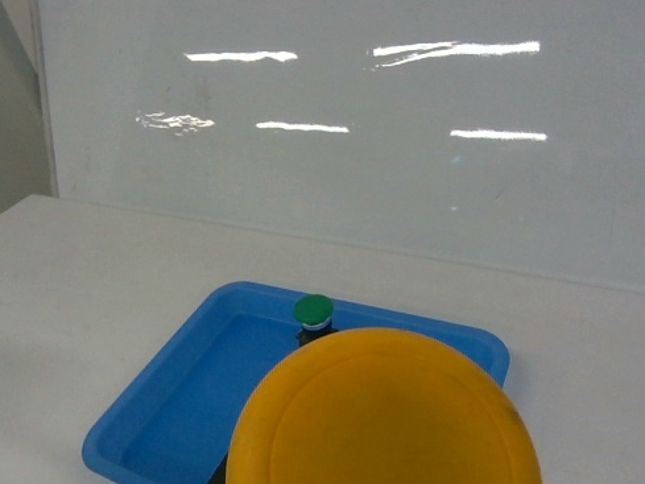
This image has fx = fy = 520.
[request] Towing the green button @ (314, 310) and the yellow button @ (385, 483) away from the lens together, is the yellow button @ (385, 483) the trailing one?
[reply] yes
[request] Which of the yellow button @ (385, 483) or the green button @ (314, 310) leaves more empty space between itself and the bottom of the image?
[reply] the green button
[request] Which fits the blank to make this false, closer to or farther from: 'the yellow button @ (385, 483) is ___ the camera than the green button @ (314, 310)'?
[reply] farther from
